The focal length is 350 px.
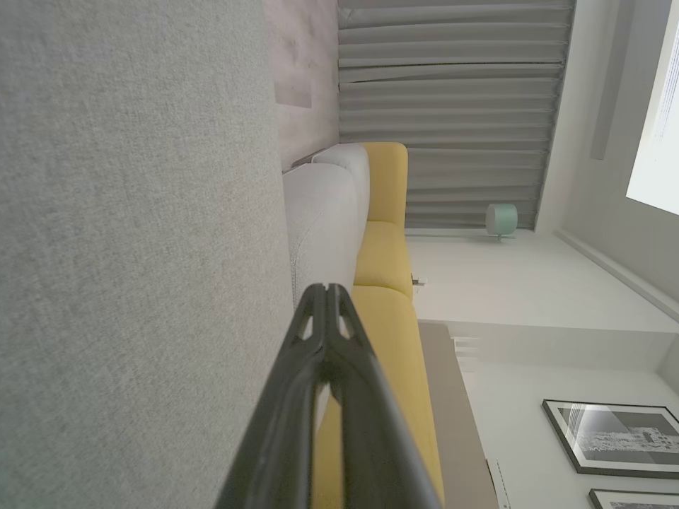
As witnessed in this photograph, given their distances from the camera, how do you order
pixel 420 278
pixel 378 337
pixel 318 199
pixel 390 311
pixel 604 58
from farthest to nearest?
pixel 604 58 → pixel 420 278 → pixel 390 311 → pixel 378 337 → pixel 318 199

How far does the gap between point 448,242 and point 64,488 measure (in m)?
3.465

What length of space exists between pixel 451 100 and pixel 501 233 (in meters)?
1.349

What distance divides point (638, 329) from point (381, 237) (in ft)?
5.181

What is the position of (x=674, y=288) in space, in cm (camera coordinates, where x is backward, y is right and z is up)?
(-222.1, 216.7, -22.1)

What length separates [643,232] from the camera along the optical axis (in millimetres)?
2535

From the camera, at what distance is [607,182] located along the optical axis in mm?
2984

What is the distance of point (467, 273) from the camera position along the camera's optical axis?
105.71 inches

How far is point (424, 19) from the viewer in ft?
10.372

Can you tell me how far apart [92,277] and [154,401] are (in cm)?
7.2

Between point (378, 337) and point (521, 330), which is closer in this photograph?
point (378, 337)

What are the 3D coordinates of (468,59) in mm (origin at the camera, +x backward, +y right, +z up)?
(-3234, 1176, 1787)

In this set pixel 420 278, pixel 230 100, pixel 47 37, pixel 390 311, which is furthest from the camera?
pixel 420 278

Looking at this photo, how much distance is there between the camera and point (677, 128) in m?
2.337

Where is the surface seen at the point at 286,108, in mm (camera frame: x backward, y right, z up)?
(-1667, -257, 699)

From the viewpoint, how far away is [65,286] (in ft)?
0.380

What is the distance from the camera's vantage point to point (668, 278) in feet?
7.444

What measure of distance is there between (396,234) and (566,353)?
130.9 centimetres

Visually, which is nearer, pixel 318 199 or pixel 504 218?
pixel 318 199

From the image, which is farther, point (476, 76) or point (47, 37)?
point (476, 76)

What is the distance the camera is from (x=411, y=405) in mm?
1047

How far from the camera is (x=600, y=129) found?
3.107m

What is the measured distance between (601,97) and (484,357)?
8.796 ft
